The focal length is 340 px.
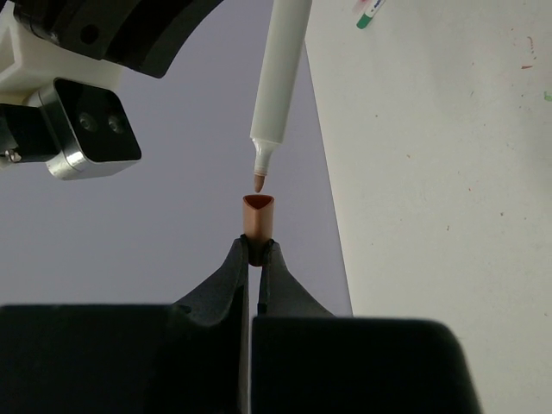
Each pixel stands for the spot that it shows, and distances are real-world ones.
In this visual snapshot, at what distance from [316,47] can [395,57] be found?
31.1cm

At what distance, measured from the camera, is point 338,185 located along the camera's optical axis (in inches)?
26.89

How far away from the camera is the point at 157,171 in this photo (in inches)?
26.89

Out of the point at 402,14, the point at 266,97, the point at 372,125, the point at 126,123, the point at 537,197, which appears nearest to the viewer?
the point at 266,97

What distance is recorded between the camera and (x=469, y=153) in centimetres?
33.2

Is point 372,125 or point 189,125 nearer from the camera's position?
point 372,125

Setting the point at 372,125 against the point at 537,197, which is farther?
the point at 372,125

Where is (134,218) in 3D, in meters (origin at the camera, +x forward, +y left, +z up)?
(0.659, 0.274, -0.018)

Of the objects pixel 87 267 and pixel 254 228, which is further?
pixel 87 267

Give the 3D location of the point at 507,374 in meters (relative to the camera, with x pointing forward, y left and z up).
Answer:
(0.318, -0.221, -0.157)

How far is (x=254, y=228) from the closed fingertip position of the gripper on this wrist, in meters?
0.02

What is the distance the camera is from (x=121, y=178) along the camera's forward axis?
667mm

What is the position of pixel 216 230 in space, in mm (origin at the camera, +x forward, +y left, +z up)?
(682, 117, -43)

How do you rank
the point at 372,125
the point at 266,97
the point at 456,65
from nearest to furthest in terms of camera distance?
the point at 266,97 → the point at 456,65 → the point at 372,125

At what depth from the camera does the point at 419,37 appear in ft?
1.26

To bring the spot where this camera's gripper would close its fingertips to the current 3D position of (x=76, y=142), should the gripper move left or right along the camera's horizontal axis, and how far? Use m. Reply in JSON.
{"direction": "left", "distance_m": 0.081}

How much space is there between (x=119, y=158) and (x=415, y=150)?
14.14 inches

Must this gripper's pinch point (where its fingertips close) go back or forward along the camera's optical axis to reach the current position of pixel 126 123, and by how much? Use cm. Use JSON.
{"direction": "forward", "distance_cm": 2.8}

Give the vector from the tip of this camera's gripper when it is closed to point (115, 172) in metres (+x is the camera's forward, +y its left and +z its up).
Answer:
(0.029, 0.079, 0.037)

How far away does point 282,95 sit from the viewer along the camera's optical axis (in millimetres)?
119

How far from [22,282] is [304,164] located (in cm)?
57.9

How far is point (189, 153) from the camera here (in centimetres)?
70.0

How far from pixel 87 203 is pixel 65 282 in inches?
5.88

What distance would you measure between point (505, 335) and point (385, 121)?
0.30 meters

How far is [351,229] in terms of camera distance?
2.120 ft

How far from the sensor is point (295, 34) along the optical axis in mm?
114

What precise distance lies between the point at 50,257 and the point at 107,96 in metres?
0.57
